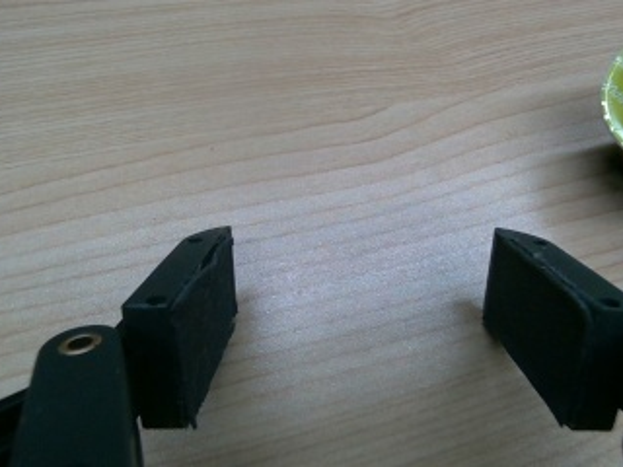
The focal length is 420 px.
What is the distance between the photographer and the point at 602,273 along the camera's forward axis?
0.110 meters

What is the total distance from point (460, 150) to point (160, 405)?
0.110 m

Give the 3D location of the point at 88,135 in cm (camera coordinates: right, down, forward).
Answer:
(-7.2, -3.2, 13.6)

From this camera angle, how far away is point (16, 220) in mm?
120

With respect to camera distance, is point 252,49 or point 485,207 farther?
point 252,49

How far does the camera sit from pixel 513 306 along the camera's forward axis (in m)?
0.076

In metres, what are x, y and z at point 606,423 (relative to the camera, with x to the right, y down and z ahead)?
(0.044, 0.029, 0.062)

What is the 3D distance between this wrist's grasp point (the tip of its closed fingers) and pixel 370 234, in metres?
0.009

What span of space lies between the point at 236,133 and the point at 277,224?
1.47 inches

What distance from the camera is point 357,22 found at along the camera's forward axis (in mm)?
165

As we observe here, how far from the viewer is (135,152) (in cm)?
13.2

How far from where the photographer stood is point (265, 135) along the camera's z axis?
5.34 inches

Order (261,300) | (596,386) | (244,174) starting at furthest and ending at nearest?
(244,174) > (261,300) > (596,386)

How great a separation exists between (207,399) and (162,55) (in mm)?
123

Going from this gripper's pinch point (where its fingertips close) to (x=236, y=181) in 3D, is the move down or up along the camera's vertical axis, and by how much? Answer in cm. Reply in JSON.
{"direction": "up", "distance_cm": 2.2}

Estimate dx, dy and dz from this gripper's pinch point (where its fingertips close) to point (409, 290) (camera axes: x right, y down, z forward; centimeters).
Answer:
(1.3, 0.8, -0.4)

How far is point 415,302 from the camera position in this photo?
107 millimetres

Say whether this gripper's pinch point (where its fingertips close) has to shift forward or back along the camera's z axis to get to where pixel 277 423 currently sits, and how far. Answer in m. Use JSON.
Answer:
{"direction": "back", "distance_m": 0.019}

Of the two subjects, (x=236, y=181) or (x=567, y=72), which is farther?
(x=567, y=72)

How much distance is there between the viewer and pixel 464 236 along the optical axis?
11.7 centimetres

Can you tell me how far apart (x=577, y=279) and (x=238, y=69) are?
0.422 feet

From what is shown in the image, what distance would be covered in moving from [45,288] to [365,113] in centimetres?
10.7

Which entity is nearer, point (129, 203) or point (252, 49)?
point (129, 203)

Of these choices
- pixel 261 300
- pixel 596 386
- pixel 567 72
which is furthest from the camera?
pixel 567 72

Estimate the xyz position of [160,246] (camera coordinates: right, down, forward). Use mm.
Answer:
(-41, 3, 116)

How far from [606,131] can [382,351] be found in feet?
0.351

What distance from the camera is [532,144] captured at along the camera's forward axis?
0.133 metres
